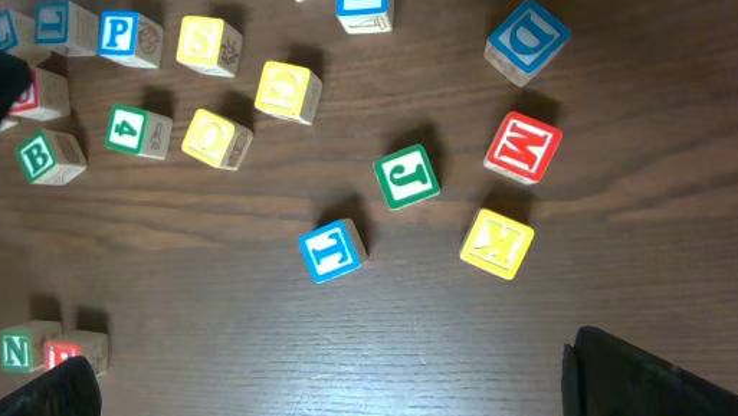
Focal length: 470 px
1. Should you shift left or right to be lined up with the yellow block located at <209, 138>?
Left.
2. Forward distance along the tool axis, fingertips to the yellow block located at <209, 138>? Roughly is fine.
9 inches.
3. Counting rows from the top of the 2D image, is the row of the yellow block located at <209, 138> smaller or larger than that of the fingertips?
Smaller.
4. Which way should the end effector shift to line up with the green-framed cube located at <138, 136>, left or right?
Left.
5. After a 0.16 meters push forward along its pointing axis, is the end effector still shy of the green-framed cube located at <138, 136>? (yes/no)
Yes.
